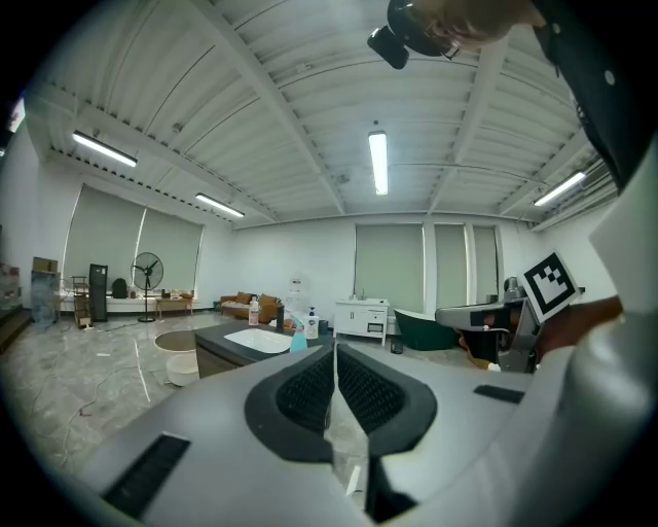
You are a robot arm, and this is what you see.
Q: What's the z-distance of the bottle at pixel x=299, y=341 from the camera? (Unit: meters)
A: Approximately 0.637m.
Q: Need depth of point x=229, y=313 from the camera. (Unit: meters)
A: Approximately 3.622m.
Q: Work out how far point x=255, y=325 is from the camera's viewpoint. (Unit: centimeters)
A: Approximately 109.2cm.
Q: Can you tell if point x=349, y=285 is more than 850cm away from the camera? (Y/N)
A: N.
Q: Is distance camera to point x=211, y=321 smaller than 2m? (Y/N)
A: N.
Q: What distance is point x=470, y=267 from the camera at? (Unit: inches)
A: Approximately 106.3in.
